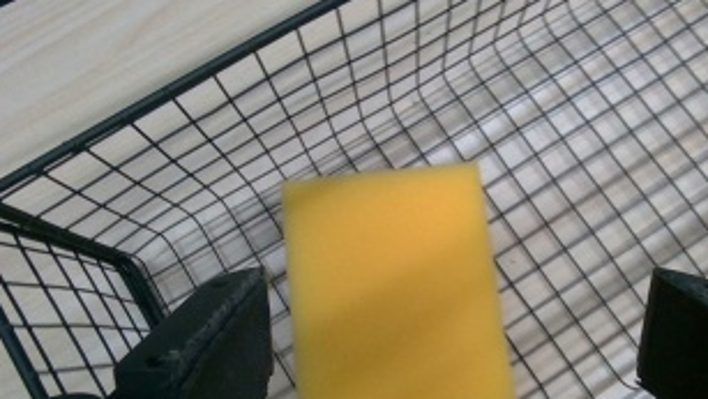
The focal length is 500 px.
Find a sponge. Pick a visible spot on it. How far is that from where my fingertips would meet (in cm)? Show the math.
Where the fingertips would meet: pixel (455, 296), depth ≈ 11.4 cm
Sponge: pixel (397, 333), depth ≈ 16.0 cm
Forward = object depth - fingertip depth = 16.0 - 11.4 = 4.6 cm
Right of the fingertips ≈ -1.4 cm
Down from the fingertips ≈ 1.5 cm
Distance = sqrt(forward^2 + right^2 + down^2) = sqrt(4.6^2 + (-1.4)^2 + 1.5^2) = 5.0 cm
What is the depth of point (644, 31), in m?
0.22
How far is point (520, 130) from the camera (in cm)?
20.8
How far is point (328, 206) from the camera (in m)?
0.17
